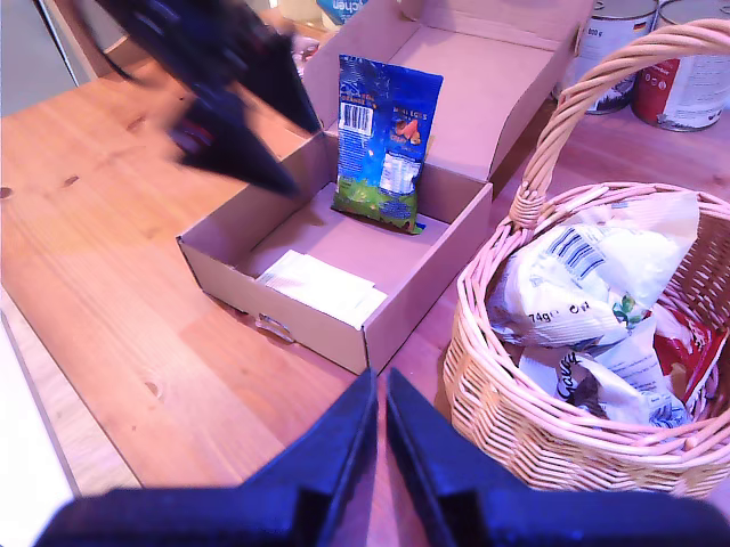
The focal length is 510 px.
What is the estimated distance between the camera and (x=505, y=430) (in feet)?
0.90

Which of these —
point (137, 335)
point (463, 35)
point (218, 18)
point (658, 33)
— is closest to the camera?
point (658, 33)

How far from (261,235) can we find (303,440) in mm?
447

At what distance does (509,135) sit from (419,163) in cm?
8.9

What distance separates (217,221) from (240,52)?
6.29 inches

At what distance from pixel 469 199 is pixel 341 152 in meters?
0.14

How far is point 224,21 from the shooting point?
33.1cm

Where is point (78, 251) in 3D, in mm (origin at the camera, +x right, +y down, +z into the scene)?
(-309, -26, 544)

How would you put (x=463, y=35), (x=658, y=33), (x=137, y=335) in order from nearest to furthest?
(x=658, y=33)
(x=137, y=335)
(x=463, y=35)

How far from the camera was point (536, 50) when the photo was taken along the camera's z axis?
1.890 feet

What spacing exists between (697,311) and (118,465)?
441 mm

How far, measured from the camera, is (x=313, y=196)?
1.878 ft

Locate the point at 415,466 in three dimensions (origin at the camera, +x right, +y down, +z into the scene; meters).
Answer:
(0.007, 0.032, 0.087)

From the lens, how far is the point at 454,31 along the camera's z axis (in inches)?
24.45

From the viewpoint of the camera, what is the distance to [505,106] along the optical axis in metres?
0.52

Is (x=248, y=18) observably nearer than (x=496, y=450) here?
No

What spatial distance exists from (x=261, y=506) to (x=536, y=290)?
0.847 feet

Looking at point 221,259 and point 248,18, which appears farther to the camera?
point 221,259

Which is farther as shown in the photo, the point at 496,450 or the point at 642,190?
the point at 642,190

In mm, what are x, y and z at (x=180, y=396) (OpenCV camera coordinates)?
(-151, 94, 409)

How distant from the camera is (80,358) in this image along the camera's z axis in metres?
0.44

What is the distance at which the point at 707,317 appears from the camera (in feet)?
1.25

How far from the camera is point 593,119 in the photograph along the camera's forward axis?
0.65m
